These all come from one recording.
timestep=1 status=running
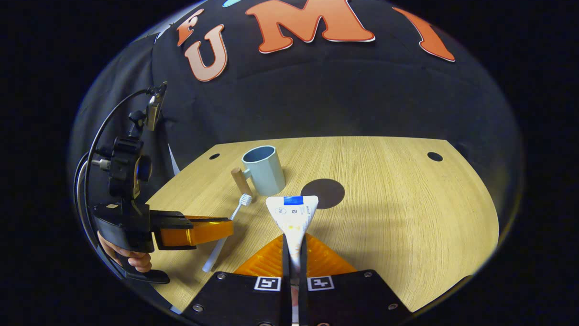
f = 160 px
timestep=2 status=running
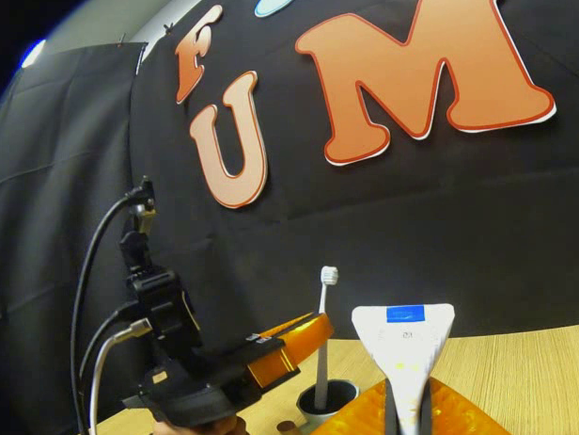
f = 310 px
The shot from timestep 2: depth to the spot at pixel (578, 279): 27.5 cm.
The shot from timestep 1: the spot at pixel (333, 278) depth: 5.9 cm.
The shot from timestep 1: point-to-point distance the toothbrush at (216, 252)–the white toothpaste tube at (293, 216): 17.6 cm.
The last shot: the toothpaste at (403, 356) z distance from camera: 11.4 cm.
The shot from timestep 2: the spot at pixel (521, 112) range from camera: 27.9 cm.
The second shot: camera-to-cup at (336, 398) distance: 30.3 cm.
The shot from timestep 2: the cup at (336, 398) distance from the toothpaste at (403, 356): 25.6 cm.
